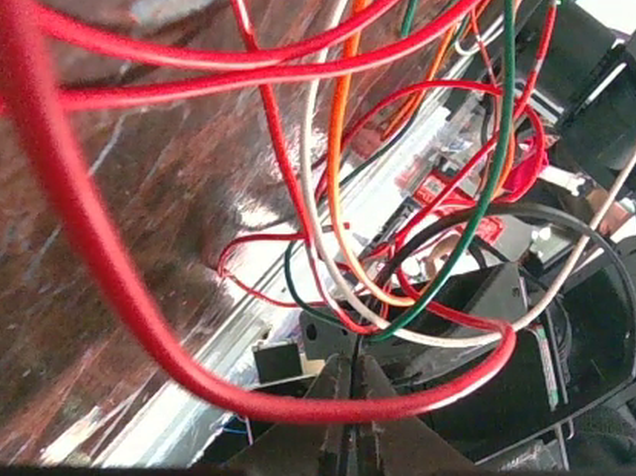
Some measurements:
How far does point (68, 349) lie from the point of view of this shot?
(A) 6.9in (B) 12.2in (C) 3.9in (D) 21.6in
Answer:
(C) 3.9in
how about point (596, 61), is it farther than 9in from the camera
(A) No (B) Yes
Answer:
(B) Yes
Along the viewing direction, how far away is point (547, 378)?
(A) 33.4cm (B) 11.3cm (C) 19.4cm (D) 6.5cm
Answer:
(C) 19.4cm
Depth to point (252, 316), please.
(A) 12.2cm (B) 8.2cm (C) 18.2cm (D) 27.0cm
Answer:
(D) 27.0cm
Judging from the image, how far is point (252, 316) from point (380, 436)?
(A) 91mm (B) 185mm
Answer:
(B) 185mm
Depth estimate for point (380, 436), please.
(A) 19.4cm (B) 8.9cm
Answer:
(B) 8.9cm
